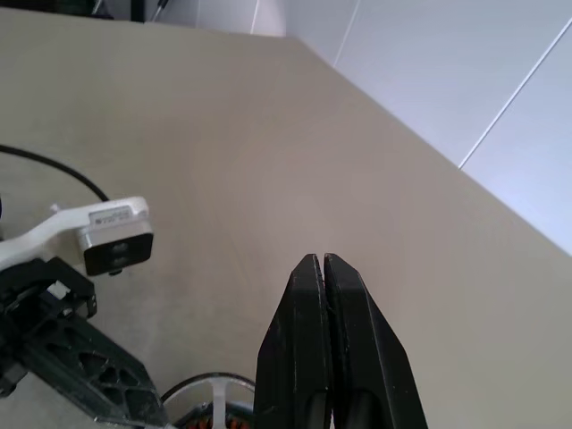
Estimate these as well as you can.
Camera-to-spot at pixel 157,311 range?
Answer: 26.9 cm
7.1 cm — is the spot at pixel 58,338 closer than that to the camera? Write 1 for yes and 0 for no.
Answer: 0
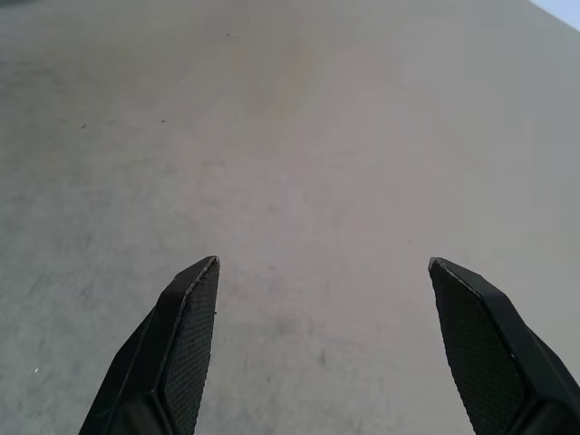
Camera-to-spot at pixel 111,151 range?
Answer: 20.6 cm
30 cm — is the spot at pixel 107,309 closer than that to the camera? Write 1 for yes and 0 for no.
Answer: 1
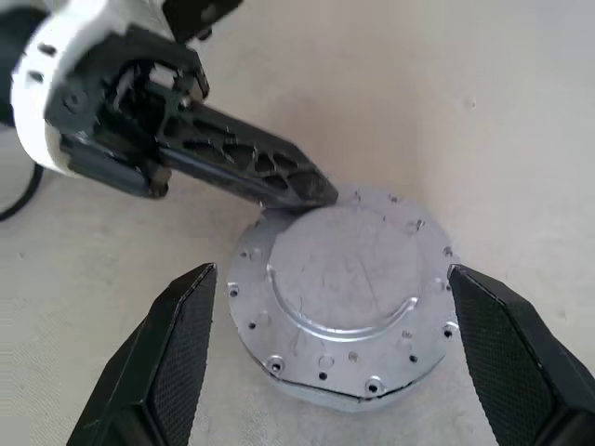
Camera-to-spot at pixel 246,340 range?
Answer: 13.2 cm
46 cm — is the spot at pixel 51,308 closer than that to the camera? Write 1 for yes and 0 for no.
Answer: 1
